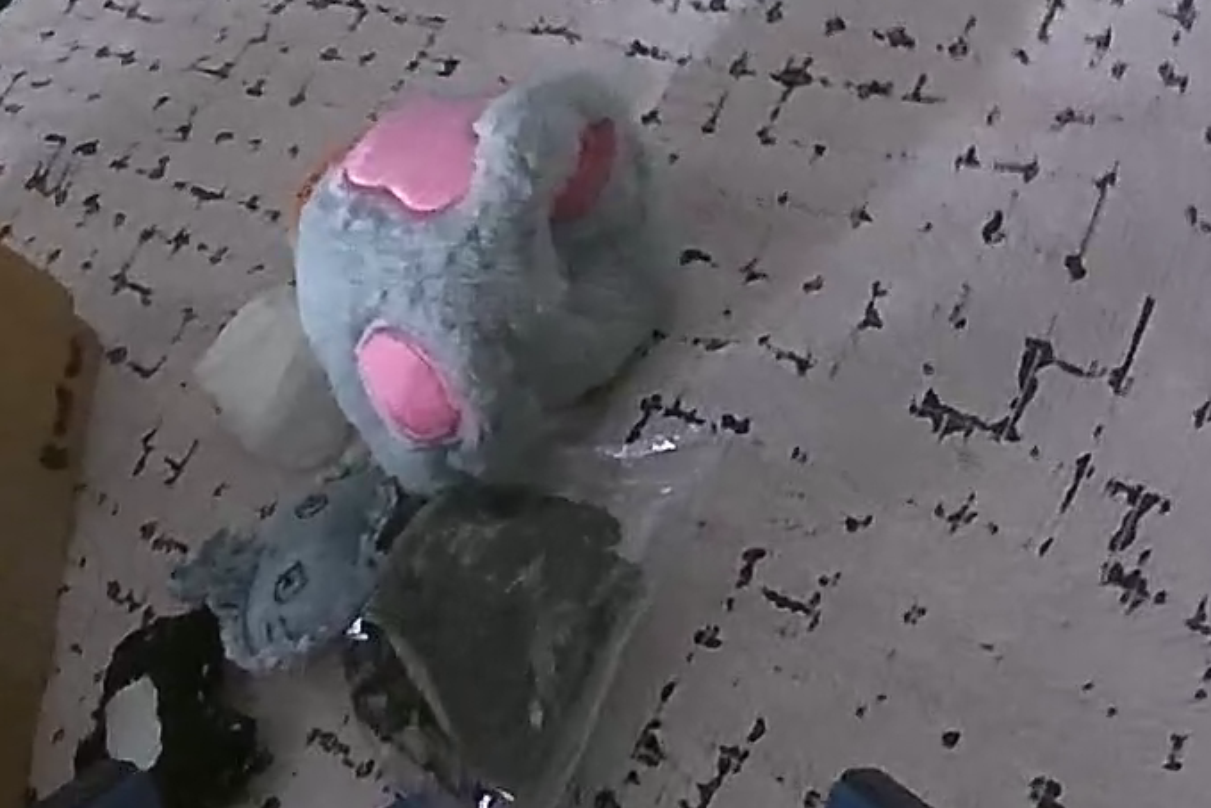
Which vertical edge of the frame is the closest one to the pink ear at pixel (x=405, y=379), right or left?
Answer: left
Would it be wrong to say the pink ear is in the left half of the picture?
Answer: no
